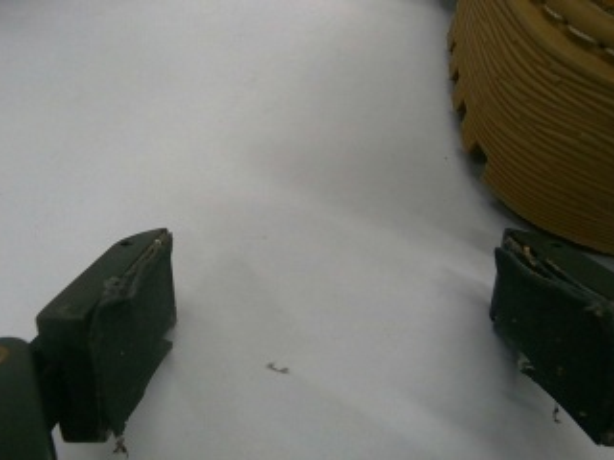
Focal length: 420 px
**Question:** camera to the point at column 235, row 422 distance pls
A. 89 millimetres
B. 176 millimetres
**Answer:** A.

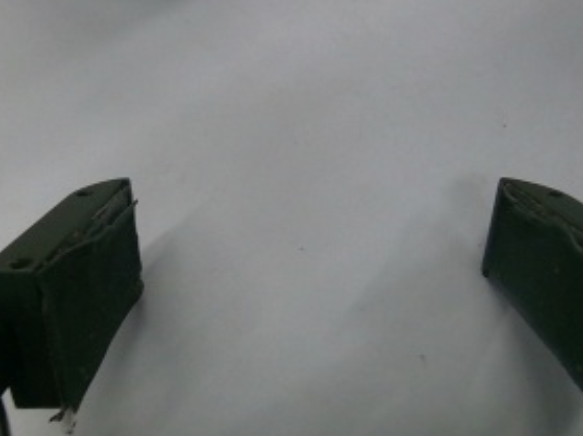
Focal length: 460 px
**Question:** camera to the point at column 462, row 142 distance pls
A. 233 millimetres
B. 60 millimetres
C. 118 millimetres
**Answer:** C.

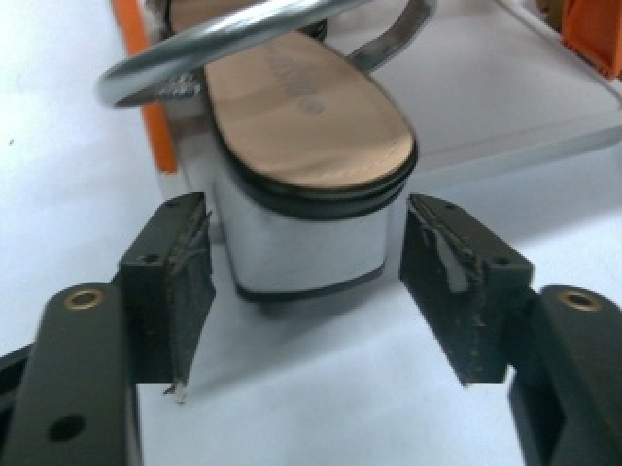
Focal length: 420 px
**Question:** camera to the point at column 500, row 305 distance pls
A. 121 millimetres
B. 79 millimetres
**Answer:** B.

